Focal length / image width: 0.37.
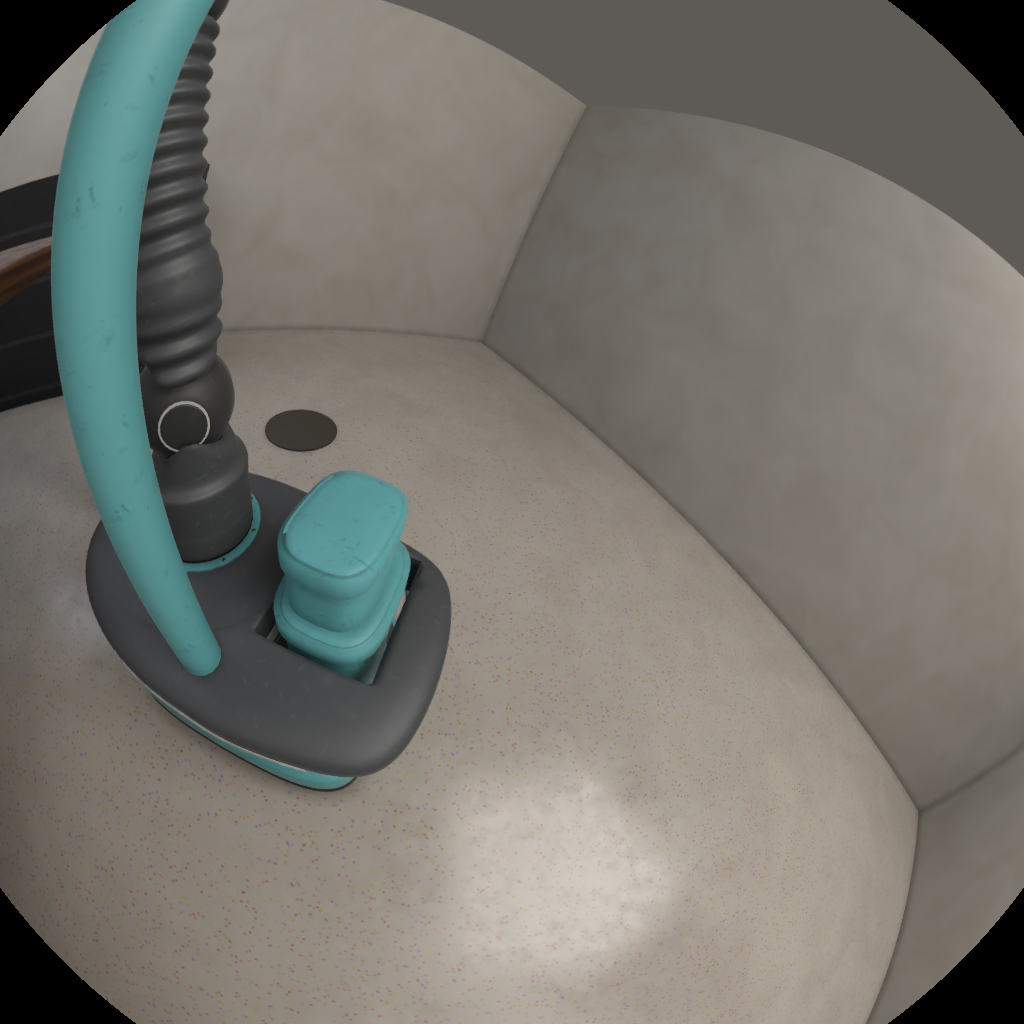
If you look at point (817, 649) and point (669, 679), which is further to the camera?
point (817, 649)

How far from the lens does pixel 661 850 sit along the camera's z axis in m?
0.623

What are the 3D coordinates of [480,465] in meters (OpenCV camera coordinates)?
(-0.128, -0.190, 1.550)

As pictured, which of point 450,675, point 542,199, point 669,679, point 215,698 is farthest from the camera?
point 542,199

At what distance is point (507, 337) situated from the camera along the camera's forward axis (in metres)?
2.694

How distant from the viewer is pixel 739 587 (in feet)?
5.372

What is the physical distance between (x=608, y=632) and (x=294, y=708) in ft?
3.253

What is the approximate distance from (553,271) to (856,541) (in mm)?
2413

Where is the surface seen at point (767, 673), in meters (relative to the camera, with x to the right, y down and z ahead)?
(1.056, 0.667, 1.239)

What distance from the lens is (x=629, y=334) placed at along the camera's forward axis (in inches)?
77.27

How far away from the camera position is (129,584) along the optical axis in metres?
0.287

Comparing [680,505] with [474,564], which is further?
[680,505]

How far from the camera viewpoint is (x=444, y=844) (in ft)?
1.764

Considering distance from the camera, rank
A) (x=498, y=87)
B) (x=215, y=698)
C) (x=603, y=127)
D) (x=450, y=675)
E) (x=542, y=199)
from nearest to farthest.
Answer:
(x=215, y=698) < (x=450, y=675) < (x=498, y=87) < (x=603, y=127) < (x=542, y=199)

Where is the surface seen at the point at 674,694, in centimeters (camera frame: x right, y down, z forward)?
(50.5, 56.7, 102.3)

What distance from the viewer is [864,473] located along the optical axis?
117.2cm

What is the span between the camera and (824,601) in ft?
4.513

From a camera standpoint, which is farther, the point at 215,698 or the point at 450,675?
the point at 450,675

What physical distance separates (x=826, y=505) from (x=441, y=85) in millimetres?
3072

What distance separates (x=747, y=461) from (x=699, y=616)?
81.6cm

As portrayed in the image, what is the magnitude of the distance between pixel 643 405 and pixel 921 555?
167.1 centimetres

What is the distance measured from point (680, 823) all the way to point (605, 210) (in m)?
2.944

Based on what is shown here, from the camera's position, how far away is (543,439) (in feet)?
6.410
